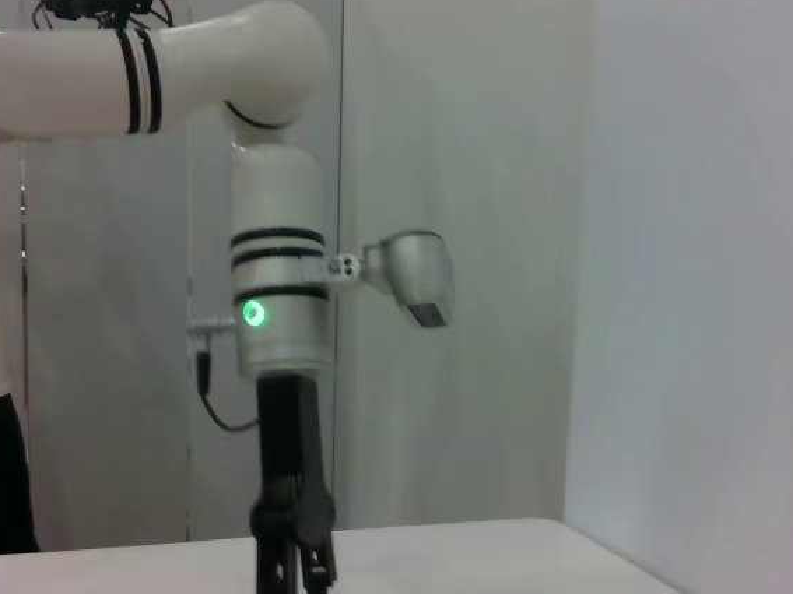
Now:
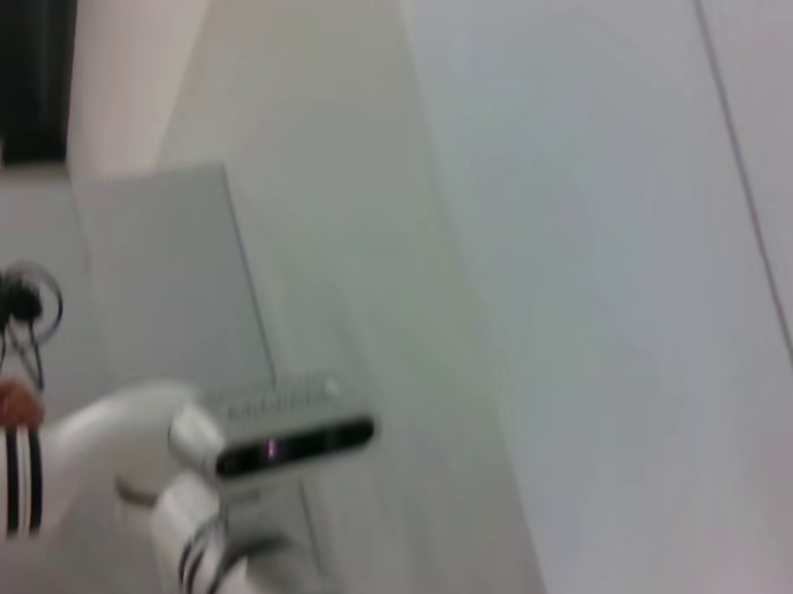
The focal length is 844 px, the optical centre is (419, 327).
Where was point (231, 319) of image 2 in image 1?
[310, 114]
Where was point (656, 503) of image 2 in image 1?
[695, 387]
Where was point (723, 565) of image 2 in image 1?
[742, 459]
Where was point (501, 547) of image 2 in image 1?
[516, 397]
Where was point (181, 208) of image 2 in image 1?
out of view
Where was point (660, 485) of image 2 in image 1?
[706, 371]
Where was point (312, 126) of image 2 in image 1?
out of view
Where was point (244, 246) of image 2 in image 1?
[342, 44]
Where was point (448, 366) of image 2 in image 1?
[520, 213]
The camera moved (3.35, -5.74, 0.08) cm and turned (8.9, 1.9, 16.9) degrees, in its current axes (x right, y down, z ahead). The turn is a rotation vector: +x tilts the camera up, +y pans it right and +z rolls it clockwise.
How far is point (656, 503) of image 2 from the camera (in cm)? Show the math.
Same point in image 1: (695, 387)
Lens distortion: small
Without the rotation = (695, 387) rotated by (-8.9, -1.9, -16.9) degrees = (694, 438)
Shift in y = 438 - 503 = -65 px
Pixels from centre = 438 - 327 = 111 px
Depth = (focal length × move down - pixels from centre × move ahead) / shift = (844 × (-5.74) - 111 × 0.08) / (-65) = (-4844.56 - 8.88) / (-65) = -4853.44 / (-65) = 74.7 cm
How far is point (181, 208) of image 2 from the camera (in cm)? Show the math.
Same point in image 1: out of view, so can't triangulate
Depth ≈ 172.8 cm
